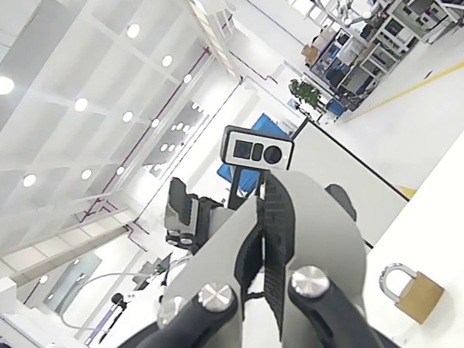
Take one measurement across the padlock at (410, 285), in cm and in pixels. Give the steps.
True size: about 4.2 cm
Endpoints: (396, 306), (420, 272)
Size in the image = sqrt((420 - 396)^2 + (306 - 272)^2) = 42 px
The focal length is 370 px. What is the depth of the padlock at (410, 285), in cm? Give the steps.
Depth = focal length * true size / size in the image = 370 * 4.2 / 42 = 37.0 cm
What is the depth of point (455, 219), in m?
0.427
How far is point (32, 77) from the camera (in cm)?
440.7
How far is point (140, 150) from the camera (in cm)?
683.5
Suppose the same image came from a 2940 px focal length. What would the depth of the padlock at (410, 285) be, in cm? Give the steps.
Depth = focal length * true size / size in the image = 2940 * 4.2 / 42 = 294.0 cm
